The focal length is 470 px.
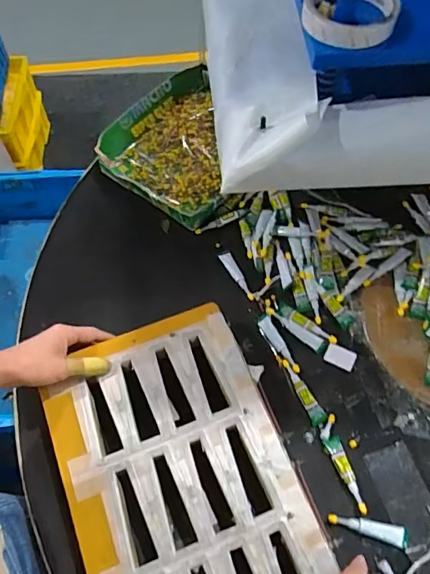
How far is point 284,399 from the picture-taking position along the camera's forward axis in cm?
56.8

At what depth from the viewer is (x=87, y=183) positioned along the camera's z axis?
742mm

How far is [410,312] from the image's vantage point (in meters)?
0.613

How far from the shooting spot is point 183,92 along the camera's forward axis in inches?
32.29

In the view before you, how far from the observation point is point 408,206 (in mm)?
718

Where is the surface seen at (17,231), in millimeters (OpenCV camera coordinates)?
(-441, -121, 1047)

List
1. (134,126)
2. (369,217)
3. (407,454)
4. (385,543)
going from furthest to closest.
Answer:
(134,126)
(369,217)
(407,454)
(385,543)

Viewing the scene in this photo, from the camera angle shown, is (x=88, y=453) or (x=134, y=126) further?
(x=134, y=126)

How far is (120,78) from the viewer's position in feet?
7.324

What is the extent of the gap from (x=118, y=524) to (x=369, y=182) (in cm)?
45.8

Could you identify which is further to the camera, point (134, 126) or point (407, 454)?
point (134, 126)

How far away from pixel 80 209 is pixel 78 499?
43.1cm

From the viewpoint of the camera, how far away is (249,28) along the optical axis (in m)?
0.609

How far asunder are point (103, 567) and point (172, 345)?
24.1 cm

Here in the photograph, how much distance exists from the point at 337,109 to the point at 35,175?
663 mm

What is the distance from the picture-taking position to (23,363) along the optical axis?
483 millimetres

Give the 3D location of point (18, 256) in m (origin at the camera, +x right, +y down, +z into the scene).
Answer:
(-0.421, -0.063, 1.005)

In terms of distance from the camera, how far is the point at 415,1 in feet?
1.691

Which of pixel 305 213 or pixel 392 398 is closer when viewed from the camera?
pixel 392 398

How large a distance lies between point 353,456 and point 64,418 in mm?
328

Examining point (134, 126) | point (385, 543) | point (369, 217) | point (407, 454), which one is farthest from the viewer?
point (134, 126)

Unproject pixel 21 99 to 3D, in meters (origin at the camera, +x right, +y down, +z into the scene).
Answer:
(-0.666, -0.638, 1.648)

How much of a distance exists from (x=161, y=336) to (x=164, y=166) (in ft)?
1.031
